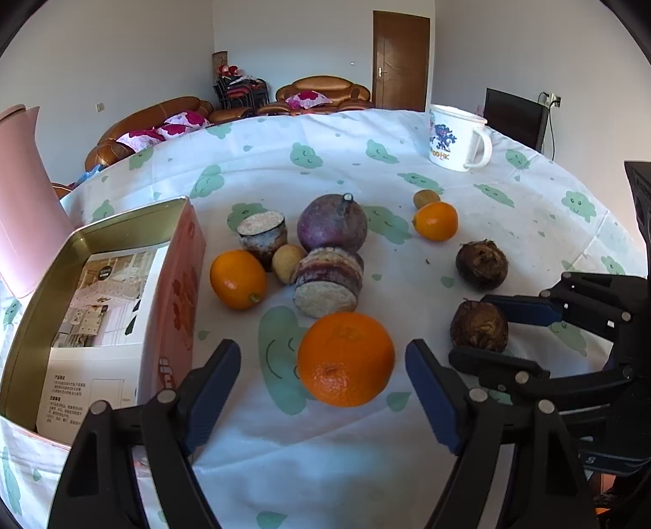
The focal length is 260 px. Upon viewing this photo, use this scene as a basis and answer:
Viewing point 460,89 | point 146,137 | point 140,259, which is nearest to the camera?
point 140,259

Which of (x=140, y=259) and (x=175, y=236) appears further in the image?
(x=140, y=259)

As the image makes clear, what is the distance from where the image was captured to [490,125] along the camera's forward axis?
142.7 centimetres

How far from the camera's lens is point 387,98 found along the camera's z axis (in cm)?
348.9

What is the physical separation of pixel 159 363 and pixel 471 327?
16.1cm

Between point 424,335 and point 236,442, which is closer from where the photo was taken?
point 236,442

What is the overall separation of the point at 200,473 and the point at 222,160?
361 mm

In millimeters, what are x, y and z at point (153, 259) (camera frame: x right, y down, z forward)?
(-155, -6, 199)

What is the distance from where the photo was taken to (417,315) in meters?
0.157

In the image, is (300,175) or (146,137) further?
(146,137)

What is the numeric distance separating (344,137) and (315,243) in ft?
0.917

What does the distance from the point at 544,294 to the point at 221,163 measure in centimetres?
38.2

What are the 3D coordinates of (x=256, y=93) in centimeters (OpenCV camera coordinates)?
(-102.5, -258.3, 320.7)

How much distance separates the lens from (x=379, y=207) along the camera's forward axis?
257mm

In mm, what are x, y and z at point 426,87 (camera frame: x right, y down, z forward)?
(1618, -2862, 3253)

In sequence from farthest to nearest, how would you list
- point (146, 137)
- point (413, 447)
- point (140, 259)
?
point (146, 137), point (140, 259), point (413, 447)

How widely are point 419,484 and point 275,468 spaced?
0.223ft

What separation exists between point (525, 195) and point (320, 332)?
39.0 centimetres

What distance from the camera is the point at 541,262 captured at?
19.7 centimetres

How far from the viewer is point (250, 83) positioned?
3.099 m

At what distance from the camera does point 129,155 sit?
1647 millimetres

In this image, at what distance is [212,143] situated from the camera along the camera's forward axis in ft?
1.082

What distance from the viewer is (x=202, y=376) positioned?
0.249 ft
